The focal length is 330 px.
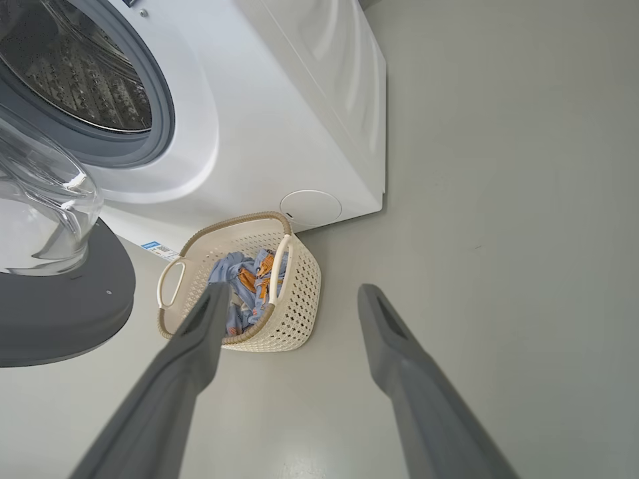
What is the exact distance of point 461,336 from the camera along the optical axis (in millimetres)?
432

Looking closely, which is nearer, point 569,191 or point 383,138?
point 569,191

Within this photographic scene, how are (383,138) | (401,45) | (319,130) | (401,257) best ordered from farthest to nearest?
1. (401,45)
2. (383,138)
3. (401,257)
4. (319,130)

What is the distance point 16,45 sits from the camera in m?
0.49

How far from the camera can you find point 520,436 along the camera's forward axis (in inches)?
13.91

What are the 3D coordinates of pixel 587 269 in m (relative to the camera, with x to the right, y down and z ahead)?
(0.303, 0.034, 0.401)

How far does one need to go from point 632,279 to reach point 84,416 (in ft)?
3.44

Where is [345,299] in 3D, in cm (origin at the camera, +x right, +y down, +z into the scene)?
(4.3, 9.8, 54.8)

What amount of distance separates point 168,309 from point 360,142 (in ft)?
1.50

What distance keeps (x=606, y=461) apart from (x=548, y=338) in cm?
11.8

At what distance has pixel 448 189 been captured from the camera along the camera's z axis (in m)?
0.55

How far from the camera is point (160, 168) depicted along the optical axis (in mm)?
555

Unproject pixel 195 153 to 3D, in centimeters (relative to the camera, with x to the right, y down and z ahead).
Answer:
(-19.6, -13.7, 50.9)

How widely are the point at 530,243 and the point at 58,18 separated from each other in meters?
0.92

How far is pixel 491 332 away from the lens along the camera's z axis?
41.8cm

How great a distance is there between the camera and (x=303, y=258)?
531 mm

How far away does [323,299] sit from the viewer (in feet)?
1.88

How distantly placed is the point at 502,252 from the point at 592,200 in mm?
118

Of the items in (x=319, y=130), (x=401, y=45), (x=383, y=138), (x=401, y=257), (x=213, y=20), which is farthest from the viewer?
(x=401, y=45)

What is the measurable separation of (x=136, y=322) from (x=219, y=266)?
42.4 centimetres

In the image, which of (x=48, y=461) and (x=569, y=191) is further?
(x=48, y=461)

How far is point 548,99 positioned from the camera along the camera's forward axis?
0.54 meters

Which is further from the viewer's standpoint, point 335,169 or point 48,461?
point 48,461
